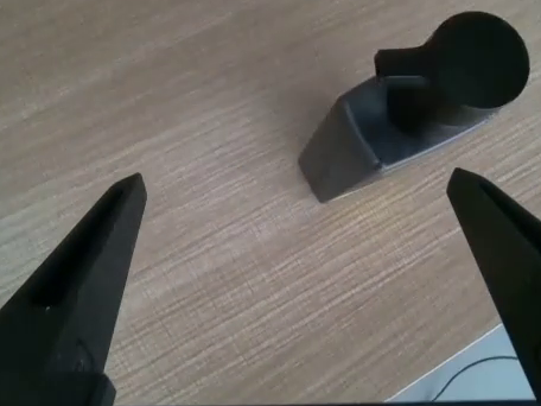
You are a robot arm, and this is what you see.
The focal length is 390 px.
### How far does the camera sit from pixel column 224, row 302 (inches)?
9.0 inches

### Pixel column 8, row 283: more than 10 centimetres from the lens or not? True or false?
True

